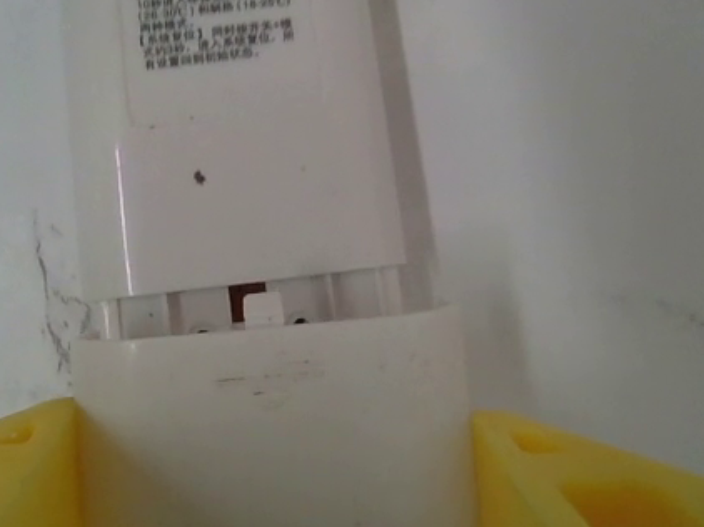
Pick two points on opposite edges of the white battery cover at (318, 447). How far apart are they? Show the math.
Real size ~ 5.0 cm
Endpoints: (84, 469), (468, 434)
Size in pixels = sqrt((468 - 84)**2 + (469 - 434)**2) = 386 px
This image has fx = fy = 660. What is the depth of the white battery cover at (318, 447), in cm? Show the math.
Depth = focal length * real size / size in pixels = 660 * 5.0 / 386 = 8.5 cm
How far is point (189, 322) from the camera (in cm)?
10.2
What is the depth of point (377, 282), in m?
0.105
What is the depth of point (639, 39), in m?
0.129
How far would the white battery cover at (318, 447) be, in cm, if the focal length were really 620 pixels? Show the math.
Depth = focal length * real size / size in pixels = 620 * 5.0 / 386 = 8.0 cm
